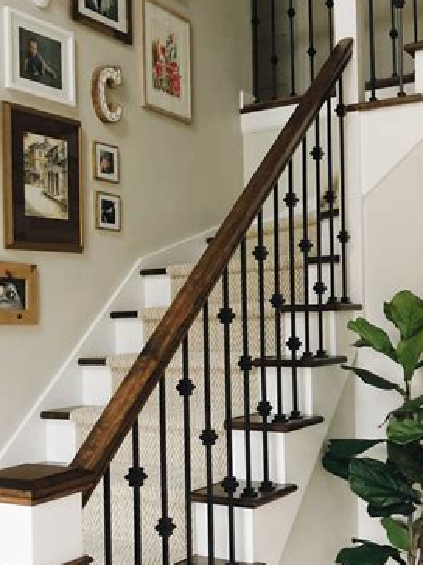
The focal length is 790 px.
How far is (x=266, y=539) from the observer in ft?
7.90

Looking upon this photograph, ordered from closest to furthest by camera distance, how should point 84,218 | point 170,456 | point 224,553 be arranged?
1. point 224,553
2. point 170,456
3. point 84,218

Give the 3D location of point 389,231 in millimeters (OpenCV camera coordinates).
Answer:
(694, -200, 3147)

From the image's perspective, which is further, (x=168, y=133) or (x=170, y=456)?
(x=168, y=133)

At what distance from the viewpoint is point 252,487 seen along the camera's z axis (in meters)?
2.45

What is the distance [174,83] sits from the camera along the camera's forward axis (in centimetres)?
397

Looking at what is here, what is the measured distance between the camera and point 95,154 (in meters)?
3.42

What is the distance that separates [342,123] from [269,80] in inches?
89.7

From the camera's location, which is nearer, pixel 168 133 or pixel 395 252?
pixel 395 252

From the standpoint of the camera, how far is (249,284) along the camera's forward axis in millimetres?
3417

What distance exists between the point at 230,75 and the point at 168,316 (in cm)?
277

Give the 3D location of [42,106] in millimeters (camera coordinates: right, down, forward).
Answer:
(-680, -707, 3172)

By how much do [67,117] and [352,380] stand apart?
5.17 feet

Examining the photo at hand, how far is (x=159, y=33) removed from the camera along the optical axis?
3.88 m

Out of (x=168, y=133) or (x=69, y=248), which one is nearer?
(x=69, y=248)

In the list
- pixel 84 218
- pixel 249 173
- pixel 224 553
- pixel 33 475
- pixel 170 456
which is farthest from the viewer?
pixel 249 173

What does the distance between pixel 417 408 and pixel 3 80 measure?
1916 mm

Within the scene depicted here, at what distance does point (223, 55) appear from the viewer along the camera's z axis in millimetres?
4408

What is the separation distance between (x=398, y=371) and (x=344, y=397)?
24cm

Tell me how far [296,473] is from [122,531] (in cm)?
61

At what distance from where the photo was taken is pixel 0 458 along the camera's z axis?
9.45 ft

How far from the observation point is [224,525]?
2.40 m

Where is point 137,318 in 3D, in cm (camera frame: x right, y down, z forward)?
(-33, 16, 346)
